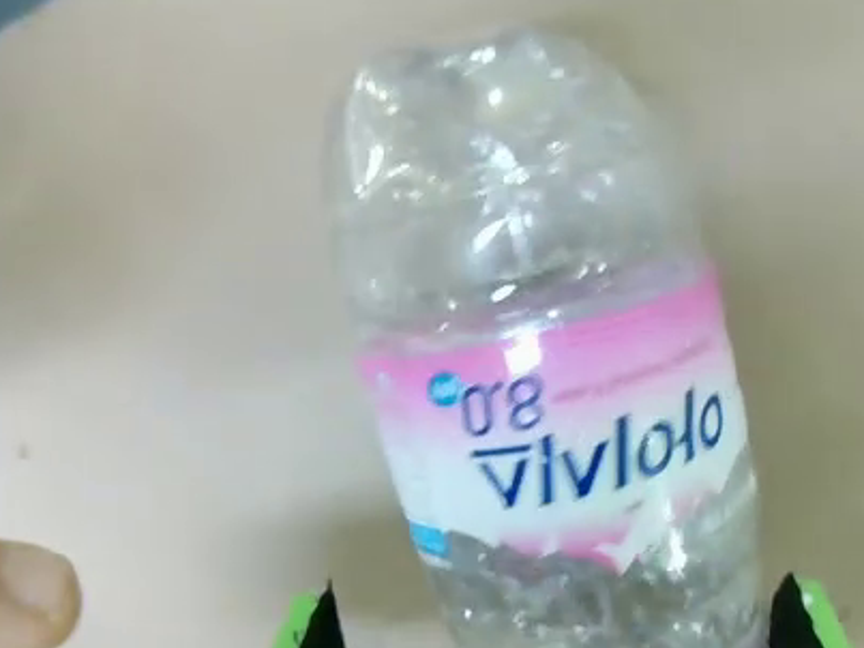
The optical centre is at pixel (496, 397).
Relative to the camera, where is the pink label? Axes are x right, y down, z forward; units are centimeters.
[1.2, 0.4, 10.3]
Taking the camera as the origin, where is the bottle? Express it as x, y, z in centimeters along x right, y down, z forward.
[0.8, -0.3, 10.1]
